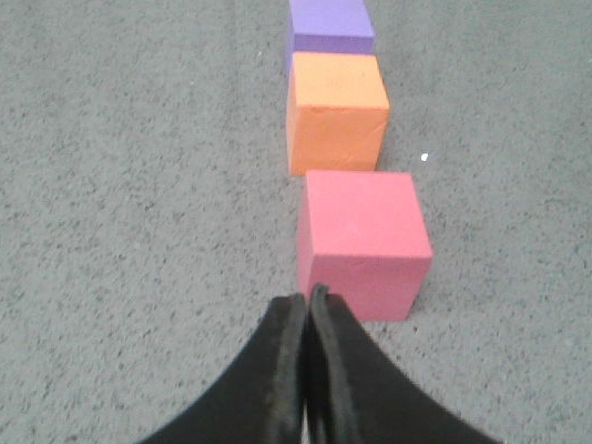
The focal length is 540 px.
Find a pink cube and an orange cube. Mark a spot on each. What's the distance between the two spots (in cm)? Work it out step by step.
Pink cube: pixel (363, 235), depth ≈ 27.2 cm
Orange cube: pixel (338, 101), depth ≈ 34.5 cm
Gap across the image ≈ 8.1 cm
Depth gap = 34.5 - 27.2 = 7.3 cm
Straight-line distance = sqrt(gap across the image^2 + depth gap^2) = sqrt(8.1^2 + 7.3^2) = 10.9 cm
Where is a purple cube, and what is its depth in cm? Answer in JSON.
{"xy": [323, 23], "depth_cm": 41.4}
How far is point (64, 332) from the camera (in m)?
0.29
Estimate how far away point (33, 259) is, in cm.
31.5
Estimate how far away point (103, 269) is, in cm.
31.5
